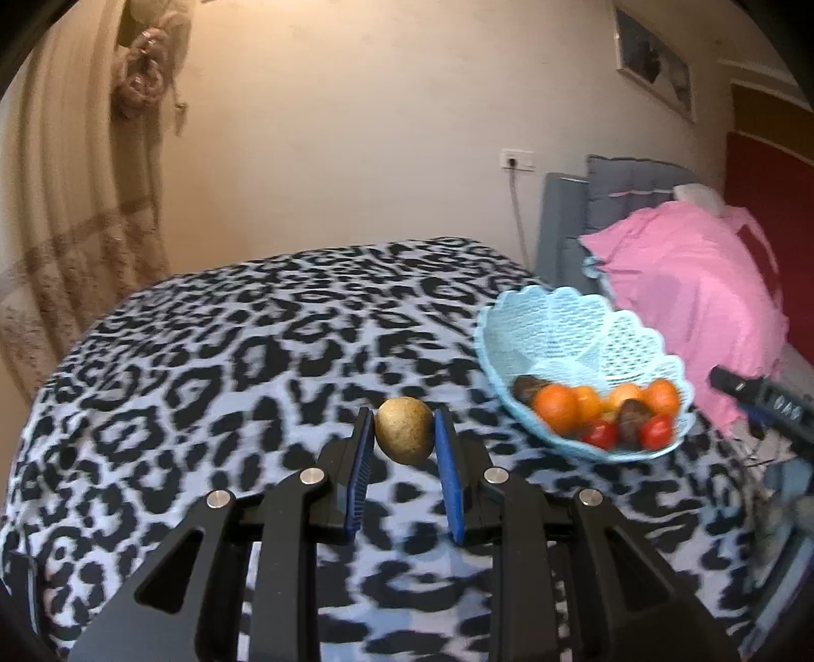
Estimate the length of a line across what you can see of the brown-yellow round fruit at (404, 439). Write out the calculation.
Actual size: about 2.7 cm
Edges: (404, 396), (404, 464)
Apparent size = 464 - 396 = 68 px
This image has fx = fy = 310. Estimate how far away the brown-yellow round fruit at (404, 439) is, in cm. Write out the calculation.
Distance from the camera = focal length * actual size / apparent size = 310 * 2.7 / 68 = 12.3 cm
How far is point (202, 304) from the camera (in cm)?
38.2
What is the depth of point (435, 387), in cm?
27.4
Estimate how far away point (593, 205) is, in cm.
116.2
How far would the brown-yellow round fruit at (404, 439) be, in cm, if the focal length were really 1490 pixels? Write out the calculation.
Distance from the camera = focal length * actual size / apparent size = 1490 * 2.7 / 68 = 59.2 cm
